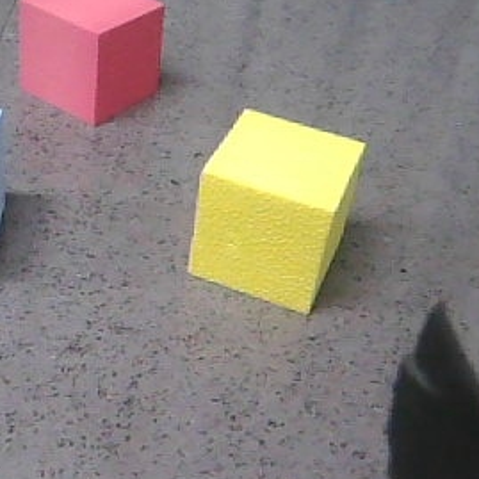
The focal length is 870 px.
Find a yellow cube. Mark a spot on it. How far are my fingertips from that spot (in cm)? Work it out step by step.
Where the fingertips would meet: at (173, 437), depth ≈ 11.7 cm
Yellow cube: at (282, 180), depth ≈ 37.5 cm
Ahead = object depth - fingertip depth = 37.5 - 11.7 = 25.8 cm
Right of the fingertips ≈ 5.3 cm
Down from the fingertips ≈ -3.9 cm
Distance = sqrt(ahead^2 + right^2 + down^2) = sqrt(25.8^2 + 5.3^2 + (-3.9)^2) = 26.6 cm
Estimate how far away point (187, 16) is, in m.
0.648
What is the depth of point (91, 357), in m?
0.367
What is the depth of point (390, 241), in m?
0.447
